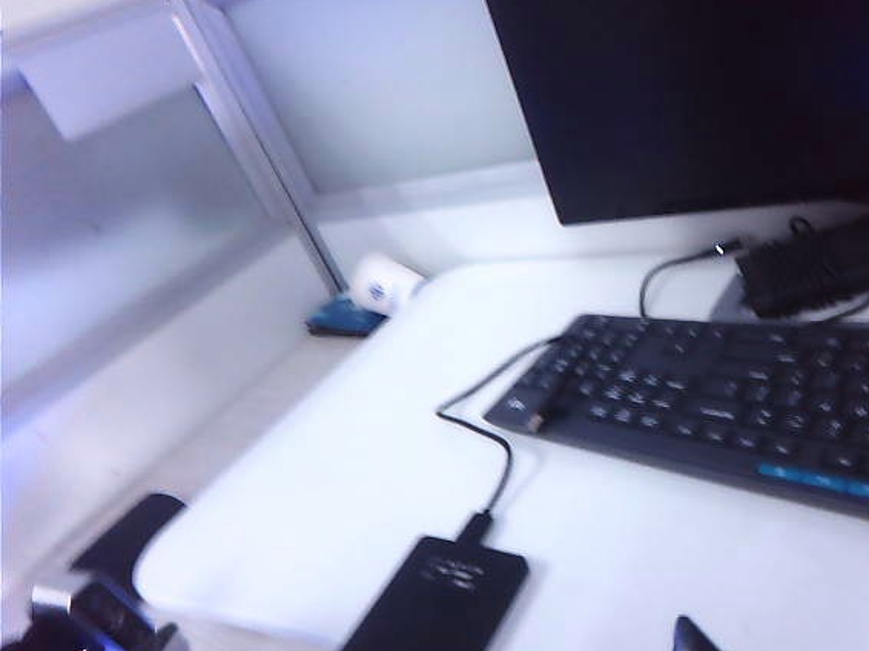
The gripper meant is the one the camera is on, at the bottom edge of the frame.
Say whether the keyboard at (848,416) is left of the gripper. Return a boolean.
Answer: false
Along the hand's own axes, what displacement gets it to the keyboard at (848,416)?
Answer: 19.6 cm right, 14.7 cm down, 25.5 cm forward
